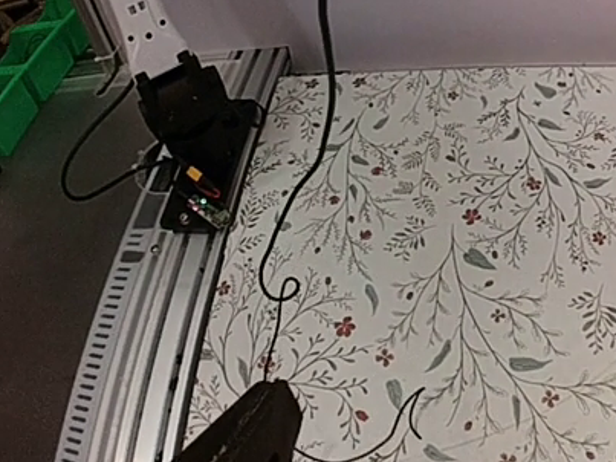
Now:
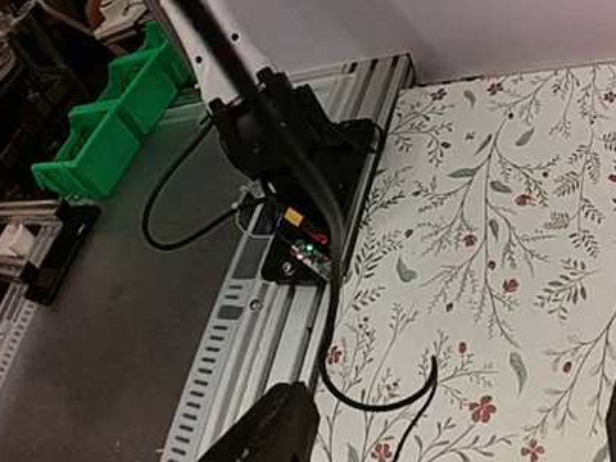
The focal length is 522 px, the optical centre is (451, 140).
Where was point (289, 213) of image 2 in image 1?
[191, 170]
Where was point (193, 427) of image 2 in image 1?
[102, 354]
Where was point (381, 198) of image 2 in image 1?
[261, 164]
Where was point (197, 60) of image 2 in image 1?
[129, 38]
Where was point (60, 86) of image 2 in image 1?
out of view
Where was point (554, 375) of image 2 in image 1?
[399, 301]
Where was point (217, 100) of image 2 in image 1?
[143, 73]
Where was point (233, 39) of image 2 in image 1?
[161, 24]
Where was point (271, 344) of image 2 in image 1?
[169, 282]
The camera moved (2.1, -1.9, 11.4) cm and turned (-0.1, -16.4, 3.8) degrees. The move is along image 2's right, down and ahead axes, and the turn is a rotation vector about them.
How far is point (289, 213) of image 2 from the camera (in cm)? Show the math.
In image 1: (191, 170)
Lens distortion: too large to triangulate
Estimated depth ≈ 44.3 cm
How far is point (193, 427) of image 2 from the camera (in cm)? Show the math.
In image 1: (102, 354)
Lens distortion: too large to triangulate
Estimated depth ≈ 35.5 cm
